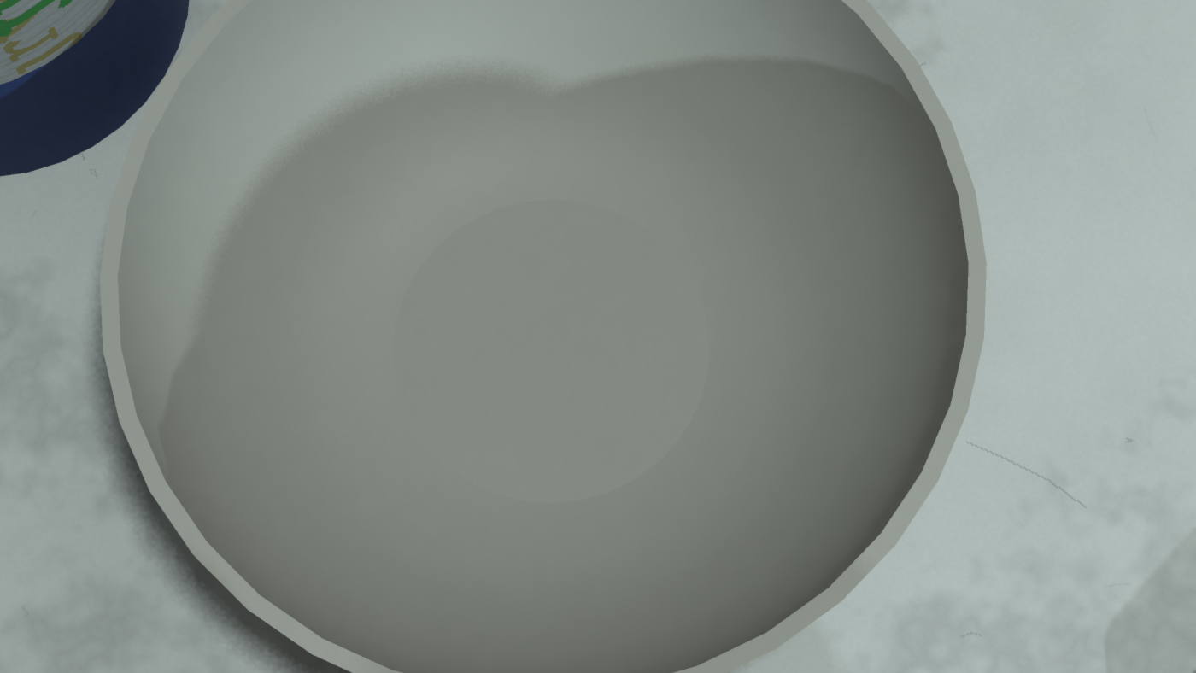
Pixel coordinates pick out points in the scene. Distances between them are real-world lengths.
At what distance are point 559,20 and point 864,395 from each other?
0.090m

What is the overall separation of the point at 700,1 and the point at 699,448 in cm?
8.1

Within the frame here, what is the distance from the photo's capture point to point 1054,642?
445mm

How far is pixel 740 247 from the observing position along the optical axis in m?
0.462

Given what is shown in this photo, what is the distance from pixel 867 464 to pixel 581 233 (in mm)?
74

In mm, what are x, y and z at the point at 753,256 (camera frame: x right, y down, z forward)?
(29, -15, 461)

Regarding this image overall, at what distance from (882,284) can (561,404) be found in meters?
0.063

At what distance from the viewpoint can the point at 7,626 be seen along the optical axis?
44.8 centimetres

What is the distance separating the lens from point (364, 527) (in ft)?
1.450

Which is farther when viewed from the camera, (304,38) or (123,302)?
(304,38)

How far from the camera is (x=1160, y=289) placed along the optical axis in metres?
0.464

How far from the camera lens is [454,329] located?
0.459m

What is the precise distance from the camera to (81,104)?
0.458m

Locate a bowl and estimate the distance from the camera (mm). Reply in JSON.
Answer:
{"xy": [542, 321], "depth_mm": 459}

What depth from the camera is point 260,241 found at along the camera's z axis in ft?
1.482

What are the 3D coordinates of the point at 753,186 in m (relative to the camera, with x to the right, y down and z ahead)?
(0.029, -0.028, 0.460)
